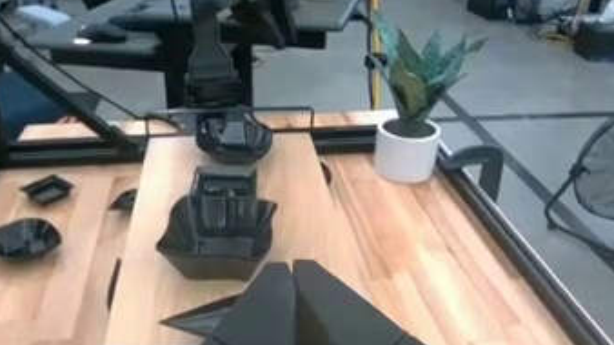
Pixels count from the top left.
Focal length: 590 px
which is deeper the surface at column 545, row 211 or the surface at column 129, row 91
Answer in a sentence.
That would be the surface at column 129, row 91.
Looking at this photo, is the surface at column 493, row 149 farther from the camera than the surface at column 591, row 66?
no
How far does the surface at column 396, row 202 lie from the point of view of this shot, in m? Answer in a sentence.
I'd say 0.882 m.
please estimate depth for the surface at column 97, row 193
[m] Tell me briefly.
Close to 0.861 m.
